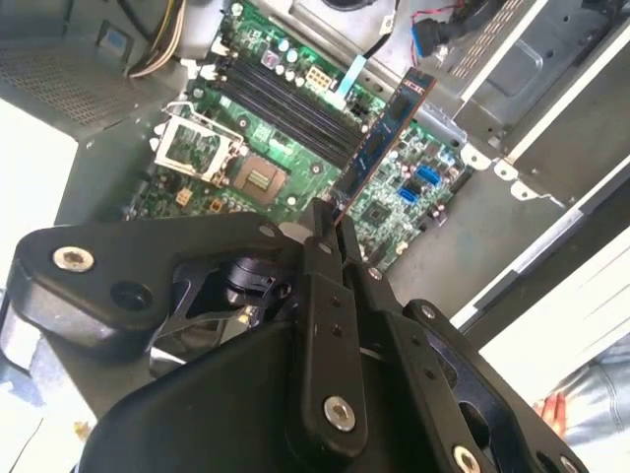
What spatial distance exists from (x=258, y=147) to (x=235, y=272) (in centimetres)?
26.0

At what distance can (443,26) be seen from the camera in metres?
0.25

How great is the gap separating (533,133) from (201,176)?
0.26m

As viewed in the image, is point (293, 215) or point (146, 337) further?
point (293, 215)

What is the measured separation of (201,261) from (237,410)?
1.48 inches

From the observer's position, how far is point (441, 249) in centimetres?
33.7

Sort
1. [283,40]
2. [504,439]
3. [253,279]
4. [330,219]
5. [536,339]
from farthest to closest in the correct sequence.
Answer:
[536,339] → [283,40] → [330,219] → [253,279] → [504,439]

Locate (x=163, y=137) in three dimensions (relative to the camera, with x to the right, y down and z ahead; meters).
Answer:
(-0.124, -0.081, 0.321)

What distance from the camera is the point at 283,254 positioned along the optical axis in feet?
0.38

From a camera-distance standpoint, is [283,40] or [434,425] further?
[283,40]

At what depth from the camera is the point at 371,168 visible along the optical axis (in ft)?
0.47

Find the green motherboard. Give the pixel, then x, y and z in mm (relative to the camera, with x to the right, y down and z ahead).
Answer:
[247, 138], at (-59, -86, 343)

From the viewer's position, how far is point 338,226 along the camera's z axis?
148mm

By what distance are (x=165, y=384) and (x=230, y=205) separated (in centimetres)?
31.6

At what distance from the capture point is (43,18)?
282 millimetres

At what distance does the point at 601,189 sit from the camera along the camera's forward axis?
19.5cm

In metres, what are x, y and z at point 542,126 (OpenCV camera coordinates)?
(0.114, -0.055, 0.193)

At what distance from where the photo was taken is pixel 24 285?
64 millimetres

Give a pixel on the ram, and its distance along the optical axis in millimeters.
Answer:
(383, 138), 144 millimeters
